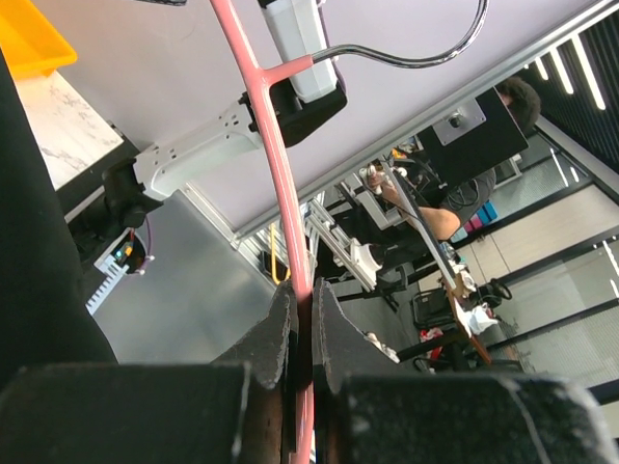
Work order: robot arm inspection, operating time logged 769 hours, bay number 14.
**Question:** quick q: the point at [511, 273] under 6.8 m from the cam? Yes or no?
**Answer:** yes

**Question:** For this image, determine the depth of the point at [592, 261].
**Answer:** It's about 3.98 m away.

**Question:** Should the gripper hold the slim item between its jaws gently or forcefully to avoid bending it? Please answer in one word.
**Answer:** Gently

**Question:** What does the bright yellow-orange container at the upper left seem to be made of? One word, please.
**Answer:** Plastic

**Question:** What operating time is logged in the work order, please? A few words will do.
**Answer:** 769 hours

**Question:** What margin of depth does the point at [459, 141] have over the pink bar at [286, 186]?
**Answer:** Something like 0.82 m.

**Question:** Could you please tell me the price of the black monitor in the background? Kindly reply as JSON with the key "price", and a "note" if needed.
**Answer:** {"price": null, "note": "The photo doesn't show what the monitor cost."}

